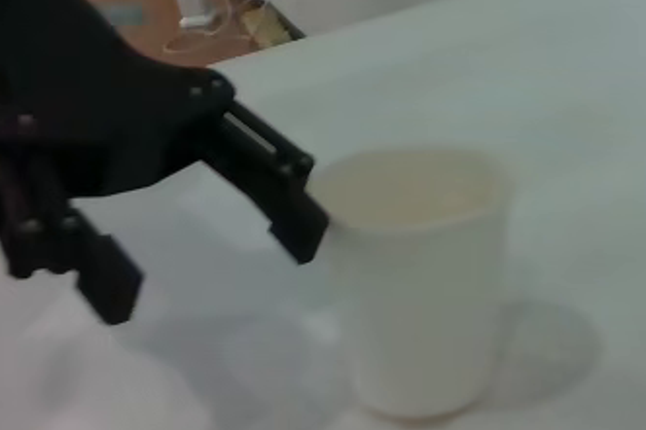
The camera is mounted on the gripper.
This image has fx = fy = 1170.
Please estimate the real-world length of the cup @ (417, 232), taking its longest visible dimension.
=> 9.5 cm.
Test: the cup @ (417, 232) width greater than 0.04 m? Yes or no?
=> Yes.
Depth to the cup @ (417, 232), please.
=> 36.9 cm.
